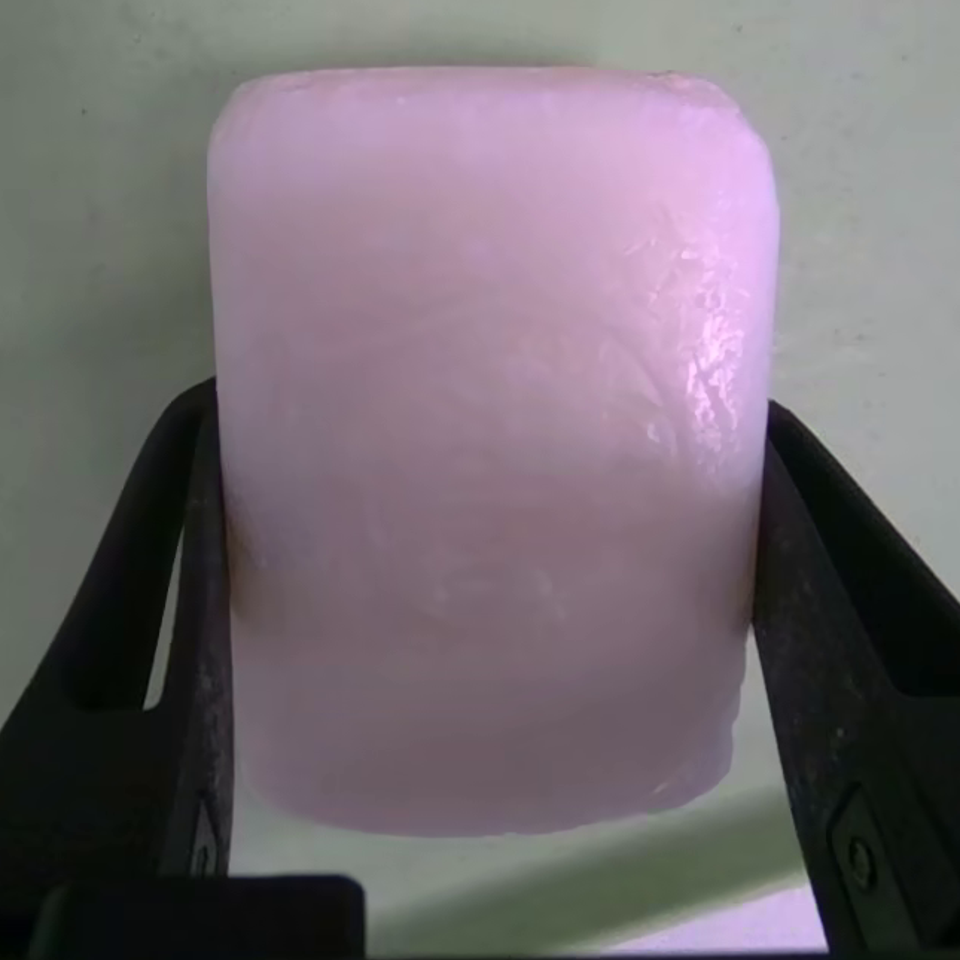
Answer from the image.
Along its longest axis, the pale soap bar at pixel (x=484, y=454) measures 9 centimetres.
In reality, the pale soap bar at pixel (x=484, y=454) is 6 centimetres wide.
